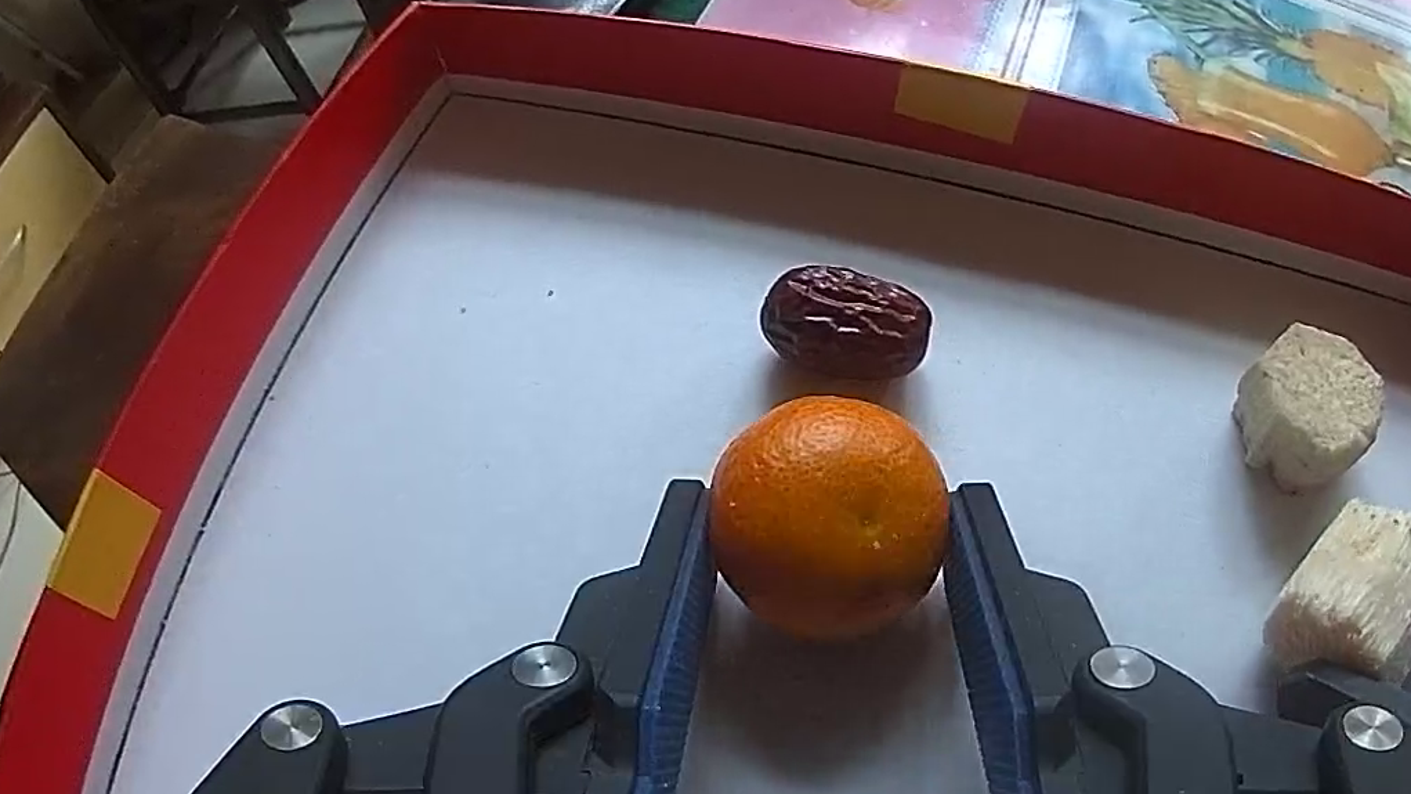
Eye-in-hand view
Question: If a spotlight crossed the photo starting at the right edge, would it light the red-rimmed tray seen at (256, 235) after or before lighting the centre?
Answer: after

Question: Which way should the wrist camera pan, right or left, to push the red-rimmed tray seen at (256, 235) out of the image soonest?
Answer: right

Question: Reading the photo row by row from the top, which of the dark red date or the orange seen at (831, 515) would you reach first?
Answer: the dark red date

